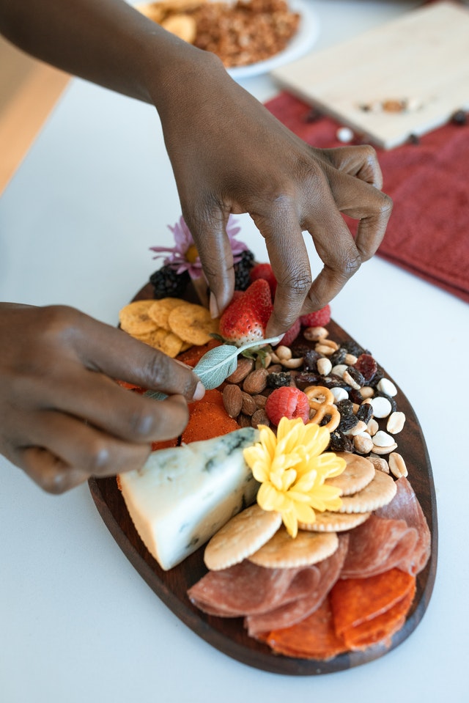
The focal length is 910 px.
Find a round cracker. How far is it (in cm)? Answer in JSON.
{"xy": [295, 549], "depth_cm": 54.6}
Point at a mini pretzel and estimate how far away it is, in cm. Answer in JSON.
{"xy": [322, 406], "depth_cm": 64.2}
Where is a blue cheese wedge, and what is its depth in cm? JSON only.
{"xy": [189, 493], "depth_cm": 55.2}
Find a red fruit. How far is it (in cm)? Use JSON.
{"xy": [248, 315], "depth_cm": 65.6}
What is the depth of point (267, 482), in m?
0.557
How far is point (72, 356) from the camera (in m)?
0.520
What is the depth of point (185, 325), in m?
0.690
